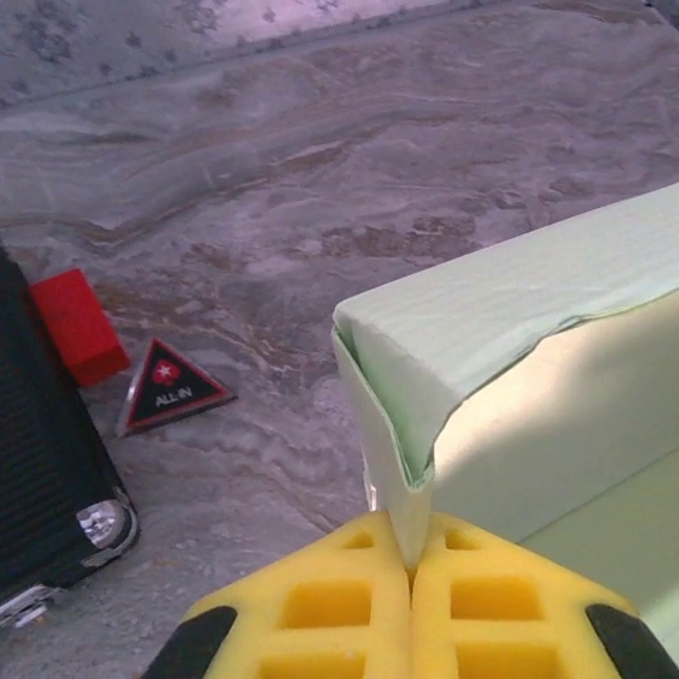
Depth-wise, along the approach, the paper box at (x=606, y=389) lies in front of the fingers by 6 centimetres.
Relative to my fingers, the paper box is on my right.
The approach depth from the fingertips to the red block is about 21 centimetres.
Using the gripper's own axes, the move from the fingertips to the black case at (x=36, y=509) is 16 centimetres left, 9 centimetres down and 11 centimetres forward.
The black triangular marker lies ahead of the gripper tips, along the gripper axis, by 21 centimetres.
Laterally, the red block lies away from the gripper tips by 18 centimetres left.
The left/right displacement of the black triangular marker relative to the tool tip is 14 centimetres left.
